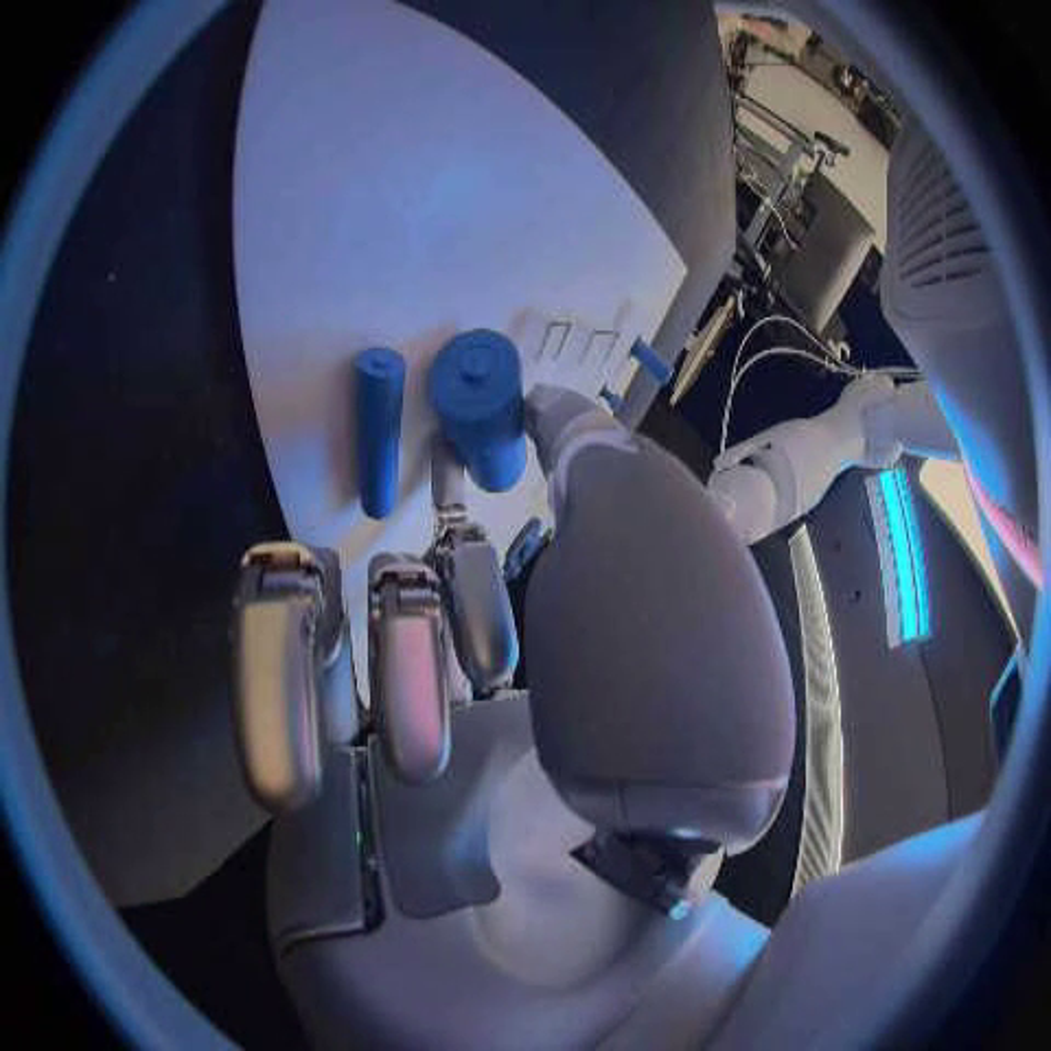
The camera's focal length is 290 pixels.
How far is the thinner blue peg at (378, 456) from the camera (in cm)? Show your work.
Actual size ≈ 5.0 cm
Edges: (378, 349), (378, 517)
Size in the image = 517 − 349 = 168 px
Distance = focal length × actual size ÷ size in the image = 290 × 5.0 ÷ 168 = 8.6 cm
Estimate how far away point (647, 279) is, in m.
0.199
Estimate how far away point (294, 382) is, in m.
0.064
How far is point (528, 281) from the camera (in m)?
0.113
